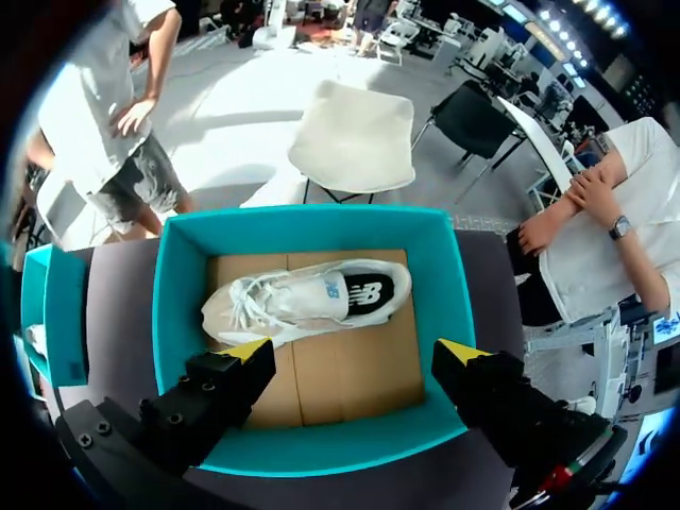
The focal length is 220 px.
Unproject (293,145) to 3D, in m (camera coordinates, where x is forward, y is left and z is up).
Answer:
(0.856, 0.266, 0.506)

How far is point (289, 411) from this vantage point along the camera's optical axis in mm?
277

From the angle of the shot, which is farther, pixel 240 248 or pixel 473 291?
pixel 473 291

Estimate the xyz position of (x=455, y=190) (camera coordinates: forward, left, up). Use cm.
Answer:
(160.3, -80.3, 56.5)

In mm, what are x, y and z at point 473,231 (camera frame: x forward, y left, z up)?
(485, -287, 73)

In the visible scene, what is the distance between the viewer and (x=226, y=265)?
326 mm

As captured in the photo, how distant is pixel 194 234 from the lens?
24.1 cm

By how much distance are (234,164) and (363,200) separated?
942mm

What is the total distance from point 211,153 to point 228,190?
43.1 centimetres

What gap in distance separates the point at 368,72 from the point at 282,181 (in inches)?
81.50

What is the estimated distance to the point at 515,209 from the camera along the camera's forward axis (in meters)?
1.77

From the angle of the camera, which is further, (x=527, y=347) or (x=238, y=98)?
(x=238, y=98)

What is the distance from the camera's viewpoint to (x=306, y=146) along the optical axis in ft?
2.95

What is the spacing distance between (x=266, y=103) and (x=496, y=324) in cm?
224.7

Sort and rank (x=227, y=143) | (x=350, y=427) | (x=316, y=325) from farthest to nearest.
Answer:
(x=227, y=143) → (x=350, y=427) → (x=316, y=325)

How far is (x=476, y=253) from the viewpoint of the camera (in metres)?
0.46

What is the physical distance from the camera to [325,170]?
36.26 inches

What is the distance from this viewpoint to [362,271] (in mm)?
312

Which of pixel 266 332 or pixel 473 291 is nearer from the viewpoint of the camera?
pixel 266 332

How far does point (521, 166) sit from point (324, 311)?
3.17 meters

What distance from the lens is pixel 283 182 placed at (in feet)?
4.23

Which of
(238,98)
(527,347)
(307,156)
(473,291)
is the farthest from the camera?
(238,98)

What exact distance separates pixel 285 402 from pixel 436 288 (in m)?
0.29
